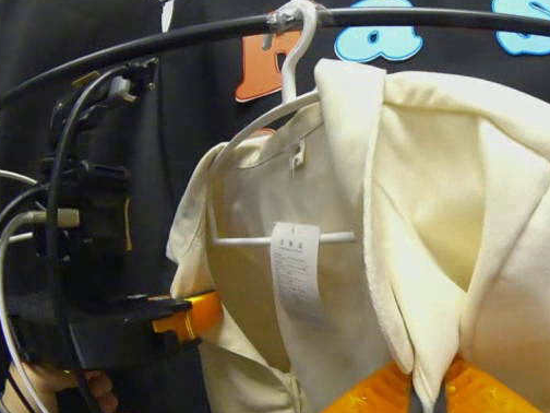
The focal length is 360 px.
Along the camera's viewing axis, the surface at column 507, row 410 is 2.8 in out.
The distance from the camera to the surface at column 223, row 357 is 13.9 in.
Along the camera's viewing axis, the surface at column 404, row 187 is 6.0 in out.
